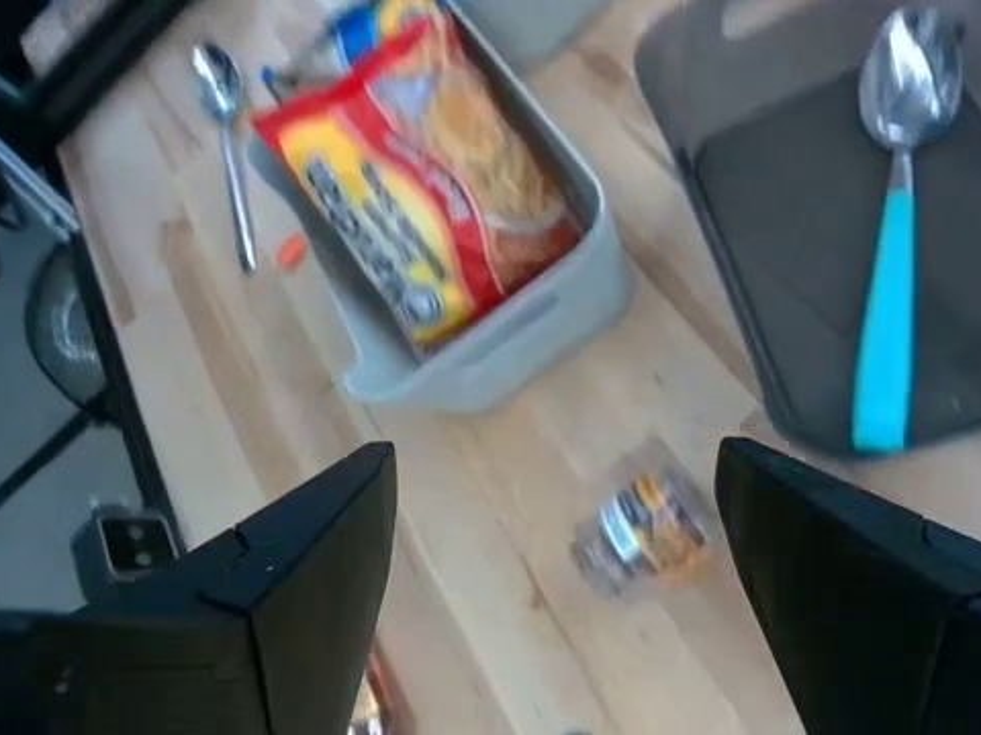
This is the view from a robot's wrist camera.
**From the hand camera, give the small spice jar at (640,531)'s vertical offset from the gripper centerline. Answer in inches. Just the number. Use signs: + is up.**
-4

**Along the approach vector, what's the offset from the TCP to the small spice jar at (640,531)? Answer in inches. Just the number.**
5

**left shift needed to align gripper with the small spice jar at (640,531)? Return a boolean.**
false

